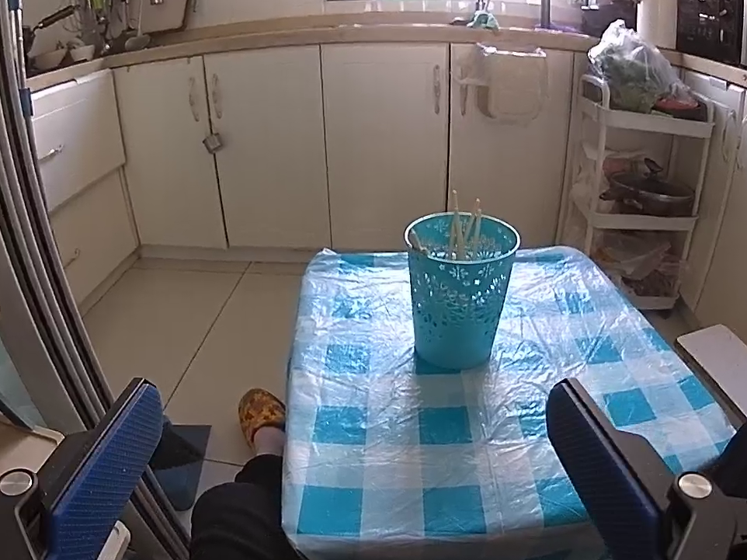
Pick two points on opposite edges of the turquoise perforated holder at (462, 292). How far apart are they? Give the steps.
Real span ≈ 10.9 cm
Edge pixels: (411, 286), (505, 297)
Span in pixels = √((505 − 411)² + (297 − 286)²) = 95 px
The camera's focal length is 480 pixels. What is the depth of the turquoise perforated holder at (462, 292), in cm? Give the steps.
Distance = focal length × real span ÷ span in pixels = 480 × 10.9 ÷ 95 = 55.1 cm
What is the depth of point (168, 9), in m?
1.648
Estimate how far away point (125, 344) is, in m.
1.282
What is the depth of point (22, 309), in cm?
38.3
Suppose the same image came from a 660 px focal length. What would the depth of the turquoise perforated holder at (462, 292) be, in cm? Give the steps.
Distance = focal length × real span ÷ span in pixels = 660 × 10.9 ÷ 95 = 75.7 cm
